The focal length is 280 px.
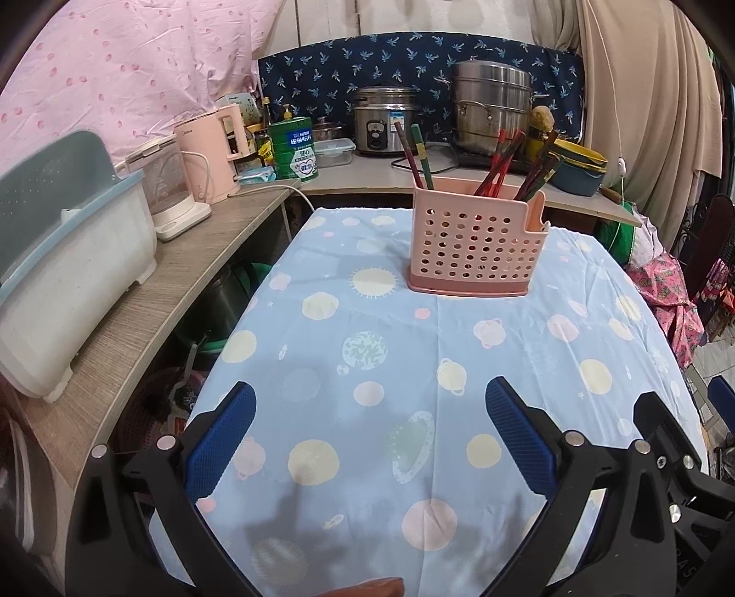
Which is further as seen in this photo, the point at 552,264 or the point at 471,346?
the point at 552,264

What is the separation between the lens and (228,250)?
0.429 metres

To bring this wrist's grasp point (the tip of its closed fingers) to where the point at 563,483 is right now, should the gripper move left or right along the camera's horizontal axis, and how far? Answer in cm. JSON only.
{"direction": "right", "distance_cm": 5.0}

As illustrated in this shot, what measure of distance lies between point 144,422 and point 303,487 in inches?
22.38

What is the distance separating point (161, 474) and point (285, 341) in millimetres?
281

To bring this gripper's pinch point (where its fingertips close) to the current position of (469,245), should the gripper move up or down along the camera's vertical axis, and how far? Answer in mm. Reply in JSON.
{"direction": "up", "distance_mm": 98}

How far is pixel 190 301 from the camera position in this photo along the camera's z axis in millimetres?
344

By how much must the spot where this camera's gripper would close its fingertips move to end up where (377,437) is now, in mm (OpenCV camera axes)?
(8, 92, 105)

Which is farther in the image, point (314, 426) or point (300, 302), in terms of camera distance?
point (300, 302)

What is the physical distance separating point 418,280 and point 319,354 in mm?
165

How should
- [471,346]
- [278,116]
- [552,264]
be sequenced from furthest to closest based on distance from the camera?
[278,116]
[552,264]
[471,346]

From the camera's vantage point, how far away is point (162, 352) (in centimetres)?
56.3

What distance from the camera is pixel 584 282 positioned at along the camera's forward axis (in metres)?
0.383

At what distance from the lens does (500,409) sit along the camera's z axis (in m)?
0.096

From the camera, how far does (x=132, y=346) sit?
10.41 inches

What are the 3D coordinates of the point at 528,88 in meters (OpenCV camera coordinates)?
(0.494, -0.645, 0.582)

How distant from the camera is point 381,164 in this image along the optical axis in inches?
32.66

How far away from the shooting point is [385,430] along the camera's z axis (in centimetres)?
24.0

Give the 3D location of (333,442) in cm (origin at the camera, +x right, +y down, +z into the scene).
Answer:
(-3.2, 13.2, 23.2)

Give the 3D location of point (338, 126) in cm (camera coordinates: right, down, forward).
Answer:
(-12.2, -70.0, 99.6)

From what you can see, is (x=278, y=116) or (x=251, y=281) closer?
(x=251, y=281)

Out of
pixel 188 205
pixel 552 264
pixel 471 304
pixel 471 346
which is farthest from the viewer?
pixel 188 205

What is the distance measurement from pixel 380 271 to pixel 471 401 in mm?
231

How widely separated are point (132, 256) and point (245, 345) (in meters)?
0.249

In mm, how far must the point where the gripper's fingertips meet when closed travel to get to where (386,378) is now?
161

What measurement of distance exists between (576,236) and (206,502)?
77.9cm

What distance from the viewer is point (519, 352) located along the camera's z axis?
0.957 feet
